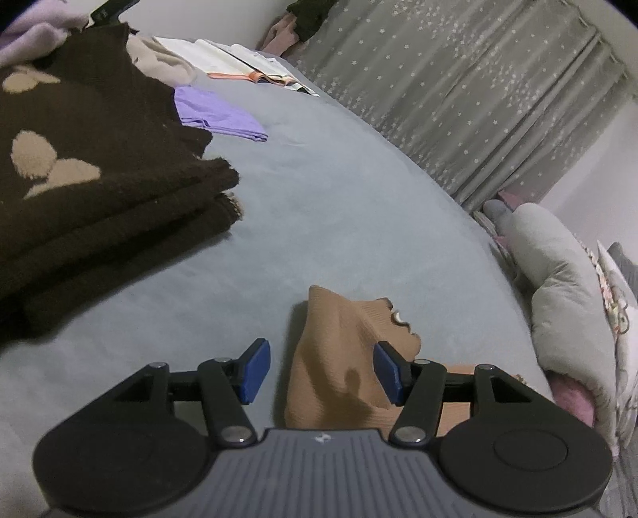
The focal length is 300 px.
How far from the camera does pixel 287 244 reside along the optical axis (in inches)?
10.67

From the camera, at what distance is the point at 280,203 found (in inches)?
12.23

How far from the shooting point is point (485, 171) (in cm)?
194.7

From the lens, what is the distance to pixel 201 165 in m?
0.173

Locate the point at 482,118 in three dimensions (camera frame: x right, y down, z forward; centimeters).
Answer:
(120.9, -119.7, 175.7)

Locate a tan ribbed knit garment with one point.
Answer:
[339,359]

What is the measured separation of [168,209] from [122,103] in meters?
0.184

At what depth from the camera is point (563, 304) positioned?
1.953 ft

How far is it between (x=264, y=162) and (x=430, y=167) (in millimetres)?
2075

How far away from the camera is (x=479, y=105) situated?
1.709m

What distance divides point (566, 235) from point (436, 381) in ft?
3.476

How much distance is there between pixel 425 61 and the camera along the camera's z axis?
1667 mm

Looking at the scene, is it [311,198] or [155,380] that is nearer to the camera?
[155,380]

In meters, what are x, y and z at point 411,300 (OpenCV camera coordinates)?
(0.108, 0.027, 0.347)

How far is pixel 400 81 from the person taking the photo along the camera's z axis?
1.806 metres

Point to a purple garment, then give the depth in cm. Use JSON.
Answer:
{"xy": [217, 116], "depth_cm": 35.1}

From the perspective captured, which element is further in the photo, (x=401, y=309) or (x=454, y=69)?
(x=454, y=69)

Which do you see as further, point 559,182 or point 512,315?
point 559,182

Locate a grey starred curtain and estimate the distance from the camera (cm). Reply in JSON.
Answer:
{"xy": [459, 92], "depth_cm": 170.9}

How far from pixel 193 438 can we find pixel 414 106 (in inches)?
92.90

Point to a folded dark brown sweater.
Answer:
[80, 179]
